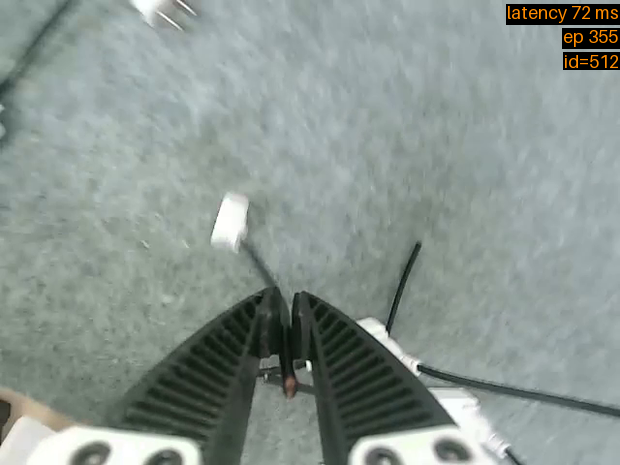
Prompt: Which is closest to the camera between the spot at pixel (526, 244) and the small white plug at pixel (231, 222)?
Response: the small white plug at pixel (231, 222)

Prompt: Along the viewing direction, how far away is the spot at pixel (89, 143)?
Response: 243 mm

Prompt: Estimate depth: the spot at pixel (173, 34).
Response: 249 mm

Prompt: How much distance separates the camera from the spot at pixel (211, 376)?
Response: 93 mm

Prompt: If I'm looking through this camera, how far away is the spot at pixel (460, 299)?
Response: 338 mm

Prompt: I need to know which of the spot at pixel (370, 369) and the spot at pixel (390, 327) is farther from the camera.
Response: the spot at pixel (390, 327)

